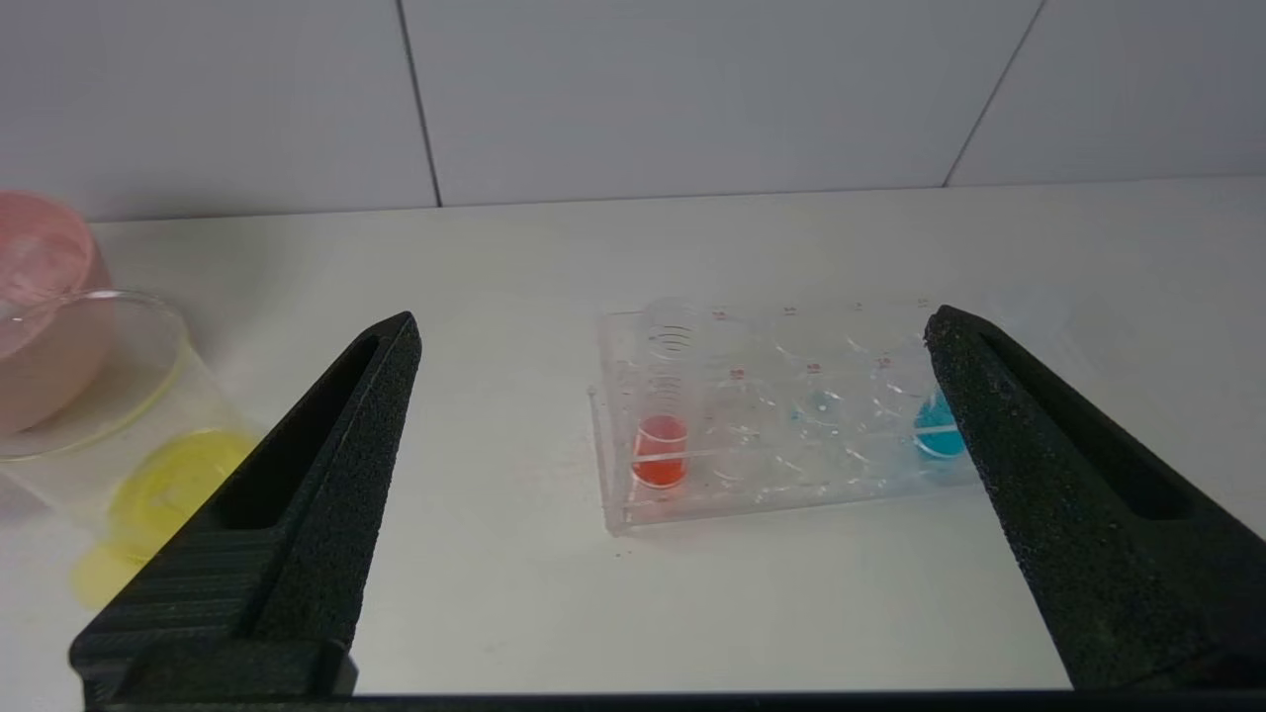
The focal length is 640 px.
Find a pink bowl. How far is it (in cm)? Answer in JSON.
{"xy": [54, 344], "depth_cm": 26.7}
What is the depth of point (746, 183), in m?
0.496
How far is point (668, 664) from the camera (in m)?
0.288
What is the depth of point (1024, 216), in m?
0.509
